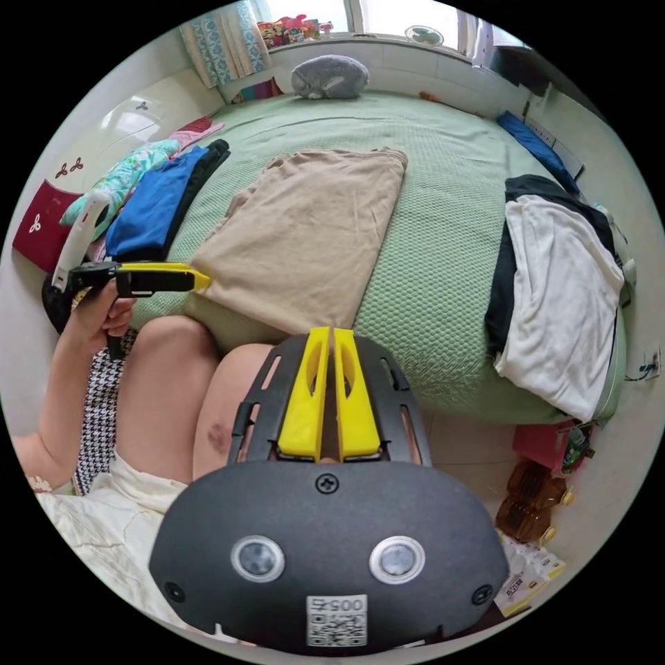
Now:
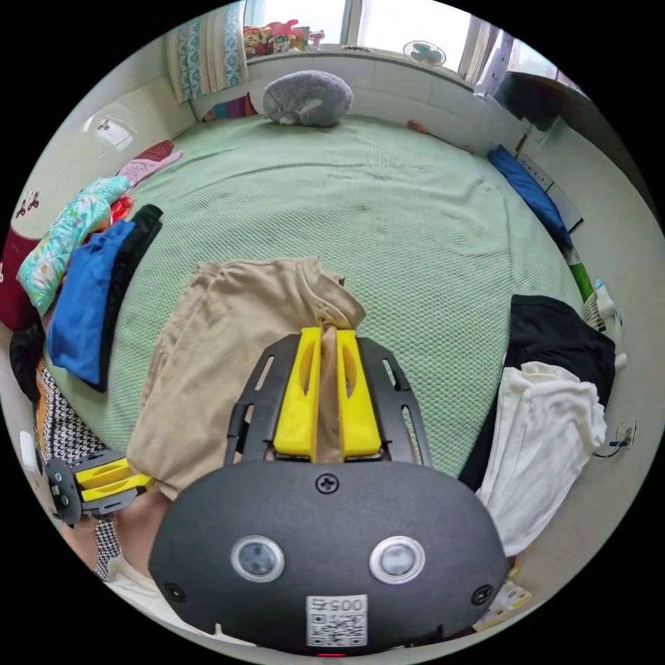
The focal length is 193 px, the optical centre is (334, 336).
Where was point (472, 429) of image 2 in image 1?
[494, 244]
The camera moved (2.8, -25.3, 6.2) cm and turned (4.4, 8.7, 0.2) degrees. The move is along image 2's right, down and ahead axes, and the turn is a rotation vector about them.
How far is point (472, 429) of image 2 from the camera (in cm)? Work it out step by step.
Same point in image 1: (494, 244)
Lens distortion: too large to triangulate
Depth ≈ 20.5 cm
